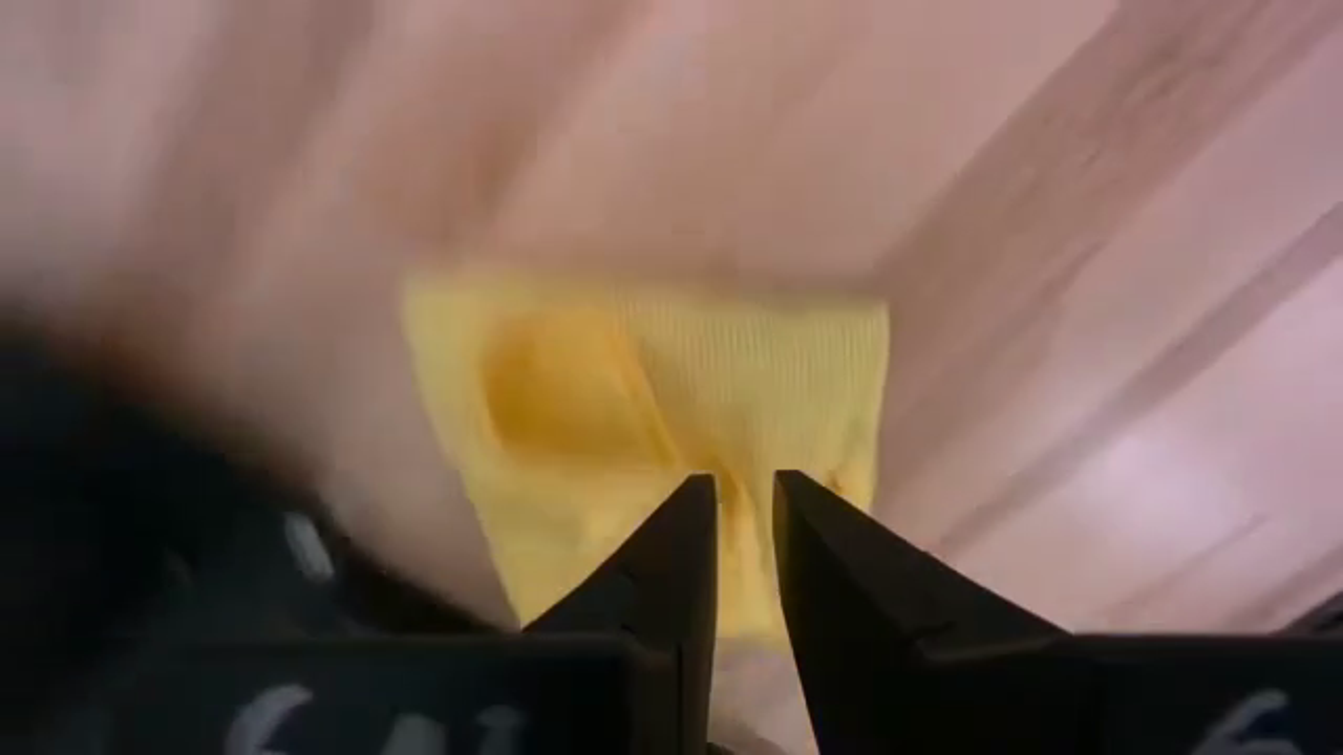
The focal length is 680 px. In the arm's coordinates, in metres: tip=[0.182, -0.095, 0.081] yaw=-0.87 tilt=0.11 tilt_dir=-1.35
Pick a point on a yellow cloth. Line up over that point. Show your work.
Yellow cloth: at (603, 389)
Going straight down, the gripper lands at: (683, 330)
Error right in the picture ≈ -0.023 m
Error up in the picture ≈ -0.016 m
Picture right, in the arm's axes = (cos(yaw), sin(yaw)) = (cos(-0.87), sin(-0.87)) = (0.645, -0.764)
Picture up, in the arm's axes = (-sin(yaw), cos(yaw)) = (0.764, 0.645)
Move = error right × picture right + error up × picture up = -0.023 × (0.645, -0.764) + (-0.016) × (0.764, 0.645) = (-0.027, 0.007) m
New position = tip + move = (0.182, -0.095) + (-0.027, 0.007) = (0.155, -0.088) m
Length of the move = √((-0.027)² + 0.007²) = 0.028 m
Lined up before the move (within 0.02 m)? 0.028 ≥ 0.02, so no
